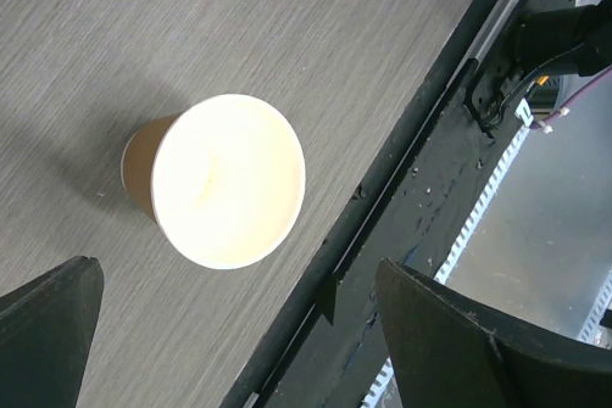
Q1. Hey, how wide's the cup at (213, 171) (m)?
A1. Looks like 0.085 m.

